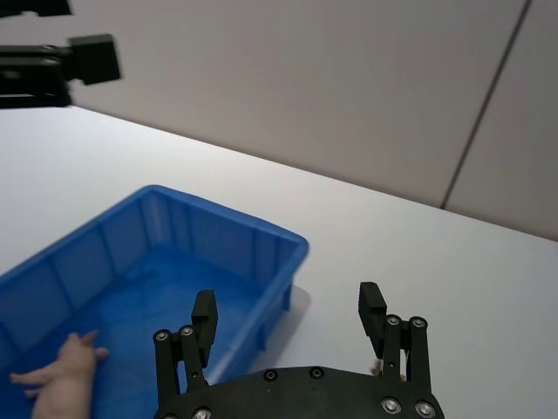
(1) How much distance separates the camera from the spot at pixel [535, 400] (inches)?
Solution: approx. 10.4 in
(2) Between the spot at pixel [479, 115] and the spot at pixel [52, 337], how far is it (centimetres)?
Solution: approx. 48.9 cm
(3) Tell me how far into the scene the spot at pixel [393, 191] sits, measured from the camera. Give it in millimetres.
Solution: approx. 496 mm
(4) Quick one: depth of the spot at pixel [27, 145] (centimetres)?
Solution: approx. 52.8 cm
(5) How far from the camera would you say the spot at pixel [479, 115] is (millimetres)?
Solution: approx. 401 mm
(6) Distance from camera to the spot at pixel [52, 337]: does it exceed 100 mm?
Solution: yes
